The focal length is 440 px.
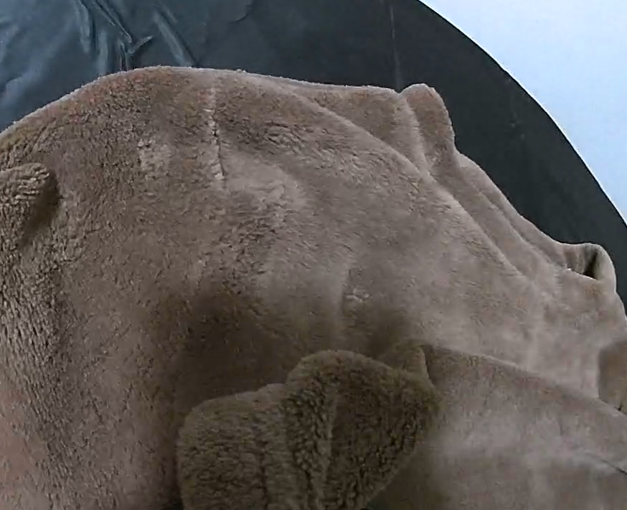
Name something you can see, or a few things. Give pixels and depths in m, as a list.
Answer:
- brown fleece (74, 330): 0.099 m

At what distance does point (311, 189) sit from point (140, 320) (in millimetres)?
79

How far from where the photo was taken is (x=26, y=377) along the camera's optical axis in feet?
0.28

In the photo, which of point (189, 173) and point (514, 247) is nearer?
point (189, 173)

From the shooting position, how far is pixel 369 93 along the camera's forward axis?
0.19 metres

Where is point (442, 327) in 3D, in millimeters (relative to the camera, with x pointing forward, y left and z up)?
(187, -57, -30)

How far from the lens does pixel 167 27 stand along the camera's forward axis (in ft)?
0.59

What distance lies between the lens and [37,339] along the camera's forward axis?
90 mm

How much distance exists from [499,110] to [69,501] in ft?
1.14

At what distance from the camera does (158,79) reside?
0.13m

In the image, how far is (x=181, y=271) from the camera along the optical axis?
123mm

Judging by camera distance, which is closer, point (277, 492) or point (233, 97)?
point (277, 492)

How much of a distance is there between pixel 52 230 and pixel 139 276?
0.03 m

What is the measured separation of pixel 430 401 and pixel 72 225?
105 millimetres

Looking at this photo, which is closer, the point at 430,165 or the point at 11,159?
the point at 11,159

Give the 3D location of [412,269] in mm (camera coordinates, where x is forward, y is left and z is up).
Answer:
(184, -42, -5)

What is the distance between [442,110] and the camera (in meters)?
0.21

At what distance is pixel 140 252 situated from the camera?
0.12 meters
